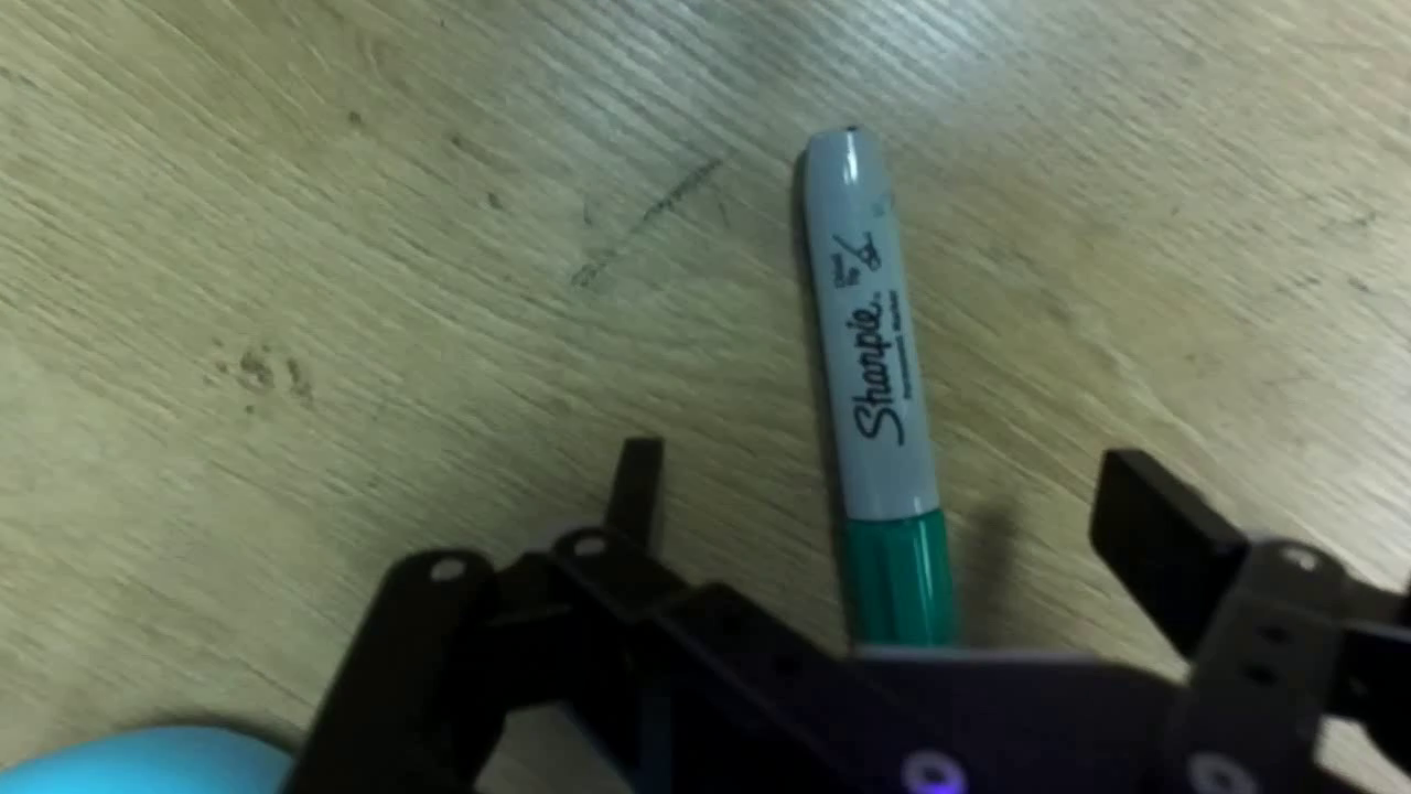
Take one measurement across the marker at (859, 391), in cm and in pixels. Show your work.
Physical span ≈ 2.0 cm
Edge pixels: (825, 396), (919, 384)
Span in pixels = √((919 - 825)² + (396 - 384)²) = 95 px
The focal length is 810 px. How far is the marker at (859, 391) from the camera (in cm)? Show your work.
Depth = focal length × physical span / span in pixels = 810 × 2.0 / 95 = 17.1 cm
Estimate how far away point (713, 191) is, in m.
0.18
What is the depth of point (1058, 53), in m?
0.18
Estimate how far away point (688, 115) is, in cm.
17.9
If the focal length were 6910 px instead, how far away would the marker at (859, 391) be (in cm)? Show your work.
Depth = focal length × physical span / span in pixels = 6910 × 2.0 / 95 = 145.5 cm
